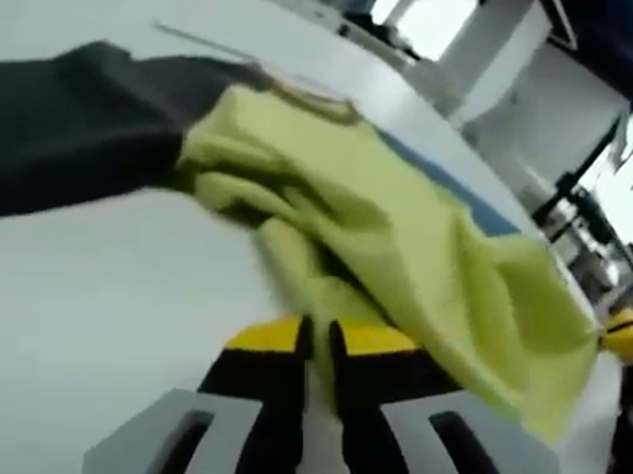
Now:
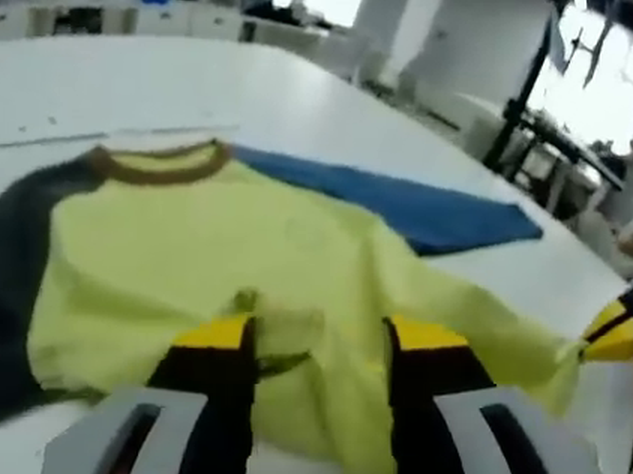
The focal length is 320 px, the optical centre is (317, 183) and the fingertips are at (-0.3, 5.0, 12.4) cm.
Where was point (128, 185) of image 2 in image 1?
[284, 101]
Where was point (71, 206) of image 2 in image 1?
[242, 92]
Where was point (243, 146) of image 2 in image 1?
[366, 116]
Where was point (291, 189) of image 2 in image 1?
[404, 161]
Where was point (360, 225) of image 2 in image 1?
[452, 206]
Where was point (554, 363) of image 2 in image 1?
[582, 336]
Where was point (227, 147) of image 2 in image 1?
[357, 112]
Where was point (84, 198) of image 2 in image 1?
[252, 93]
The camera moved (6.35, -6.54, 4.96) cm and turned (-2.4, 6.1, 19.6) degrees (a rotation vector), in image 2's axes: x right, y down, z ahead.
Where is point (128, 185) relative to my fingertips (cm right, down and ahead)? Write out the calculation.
In image 1: (284, 101)
Lens distortion: too large to triangulate
Depth by eye ≈ 21.5 cm
Right of the camera ≈ -14.5 cm
Down from the camera ≈ 0.1 cm
From the fingertips = (right, down, depth) - fingertips = (-14.5, 0.1, 21.5) - (-0.3, 5.0, 12.4) = (-14.2, -4.9, 9.1) cm
Would the fingertips close on that exact spot? no
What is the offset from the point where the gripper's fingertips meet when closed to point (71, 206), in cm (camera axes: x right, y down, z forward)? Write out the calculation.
In image 1: (242, 92)
Lens distortion: too large to triangulate
Depth by eye ≈ 16.1 cm
Right of the camera ≈ -15.9 cm
Down from the camera ≈ 1.4 cm
From the fingertips = (right, down, depth) - fingertips = (-15.9, 1.4, 16.1) - (-0.3, 5.0, 12.4) = (-15.6, -3.6, 3.7) cm
Would the fingertips close on that exact spot? no
